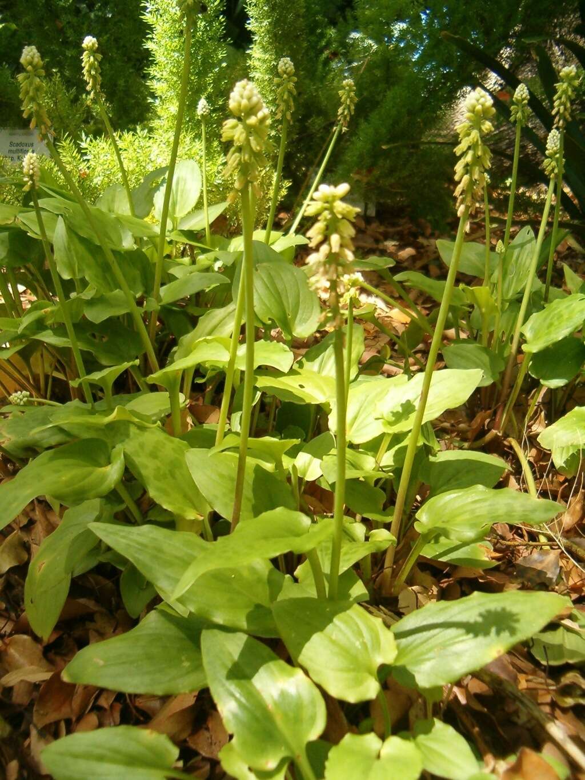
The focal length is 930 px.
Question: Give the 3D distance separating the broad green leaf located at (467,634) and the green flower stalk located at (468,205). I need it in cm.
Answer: 23.6 centimeters

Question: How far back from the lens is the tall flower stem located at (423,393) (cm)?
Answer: 55.7 centimeters

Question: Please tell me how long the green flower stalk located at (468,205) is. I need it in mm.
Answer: 280 millimeters

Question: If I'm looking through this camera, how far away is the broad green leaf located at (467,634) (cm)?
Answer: 49.0 centimeters

